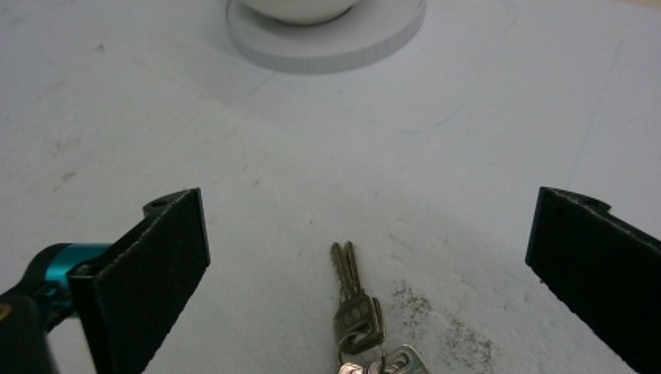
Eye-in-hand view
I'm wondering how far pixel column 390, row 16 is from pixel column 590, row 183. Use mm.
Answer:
It's about 178 millimetres.
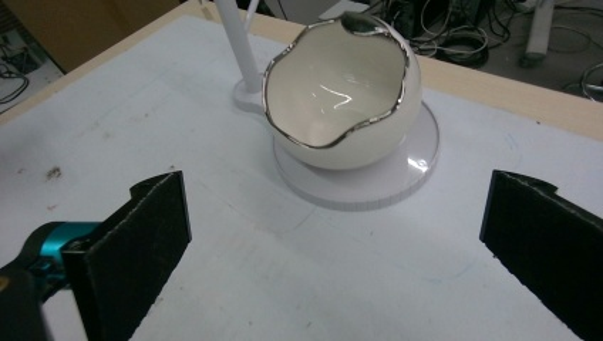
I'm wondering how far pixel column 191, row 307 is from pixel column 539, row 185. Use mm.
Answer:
It's about 250 millimetres.
